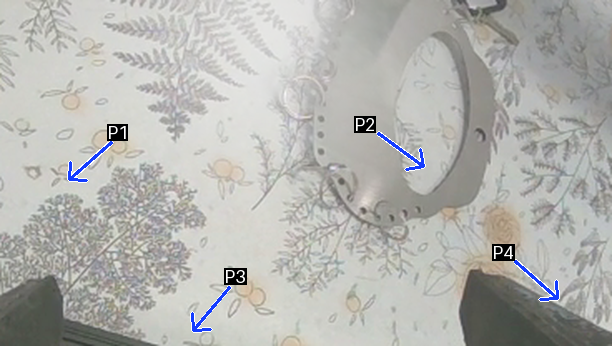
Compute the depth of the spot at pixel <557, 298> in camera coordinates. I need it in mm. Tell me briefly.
Maybe 419 millimetres.

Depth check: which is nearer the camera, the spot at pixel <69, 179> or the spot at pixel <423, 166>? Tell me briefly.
That would be the spot at pixel <69, 179>.

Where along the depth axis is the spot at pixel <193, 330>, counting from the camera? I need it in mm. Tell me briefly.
About 318 millimetres.

